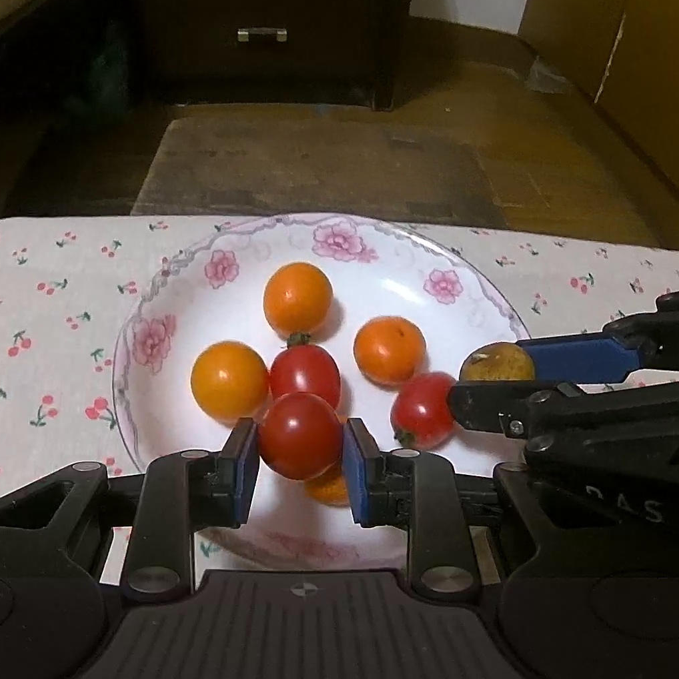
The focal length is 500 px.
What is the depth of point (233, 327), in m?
0.24
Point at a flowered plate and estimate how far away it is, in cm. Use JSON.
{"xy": [206, 293], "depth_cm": 24.2}
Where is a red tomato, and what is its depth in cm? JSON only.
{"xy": [299, 438], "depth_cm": 14.2}
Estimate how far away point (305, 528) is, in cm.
17.5
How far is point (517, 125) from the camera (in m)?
1.01
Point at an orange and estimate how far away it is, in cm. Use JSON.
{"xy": [299, 293], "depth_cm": 22.7}
